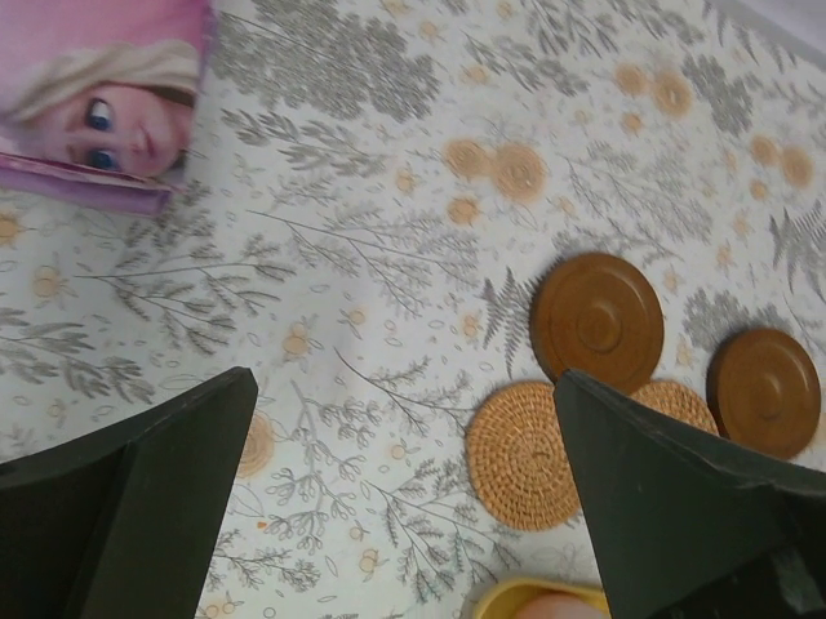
**fingertips—the yellow tray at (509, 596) distance? (Unit: mm)**
~245 mm

**The woven coaster at (518, 461) — how far ahead of the fingertips along the approach axis? (Unit: mm)**
~58 mm

**Measure the gap from the fingertips to the dark wooden coaster at (595, 312). (Unit: mm)**
~253 mm

